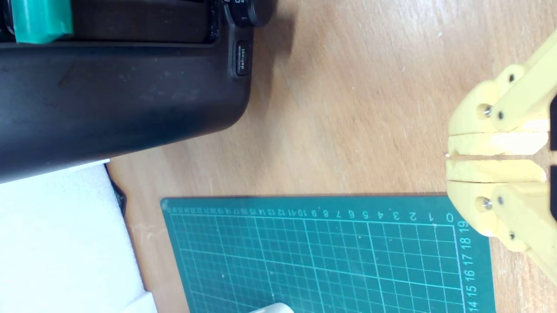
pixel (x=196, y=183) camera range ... 46.7 centimetres.
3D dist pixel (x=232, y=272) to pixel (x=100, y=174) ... 31.7 centimetres.
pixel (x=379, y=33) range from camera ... 27.3 centimetres.
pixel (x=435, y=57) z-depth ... 25.2 centimetres.
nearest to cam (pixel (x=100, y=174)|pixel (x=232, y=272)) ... Pixel (x=232, y=272).
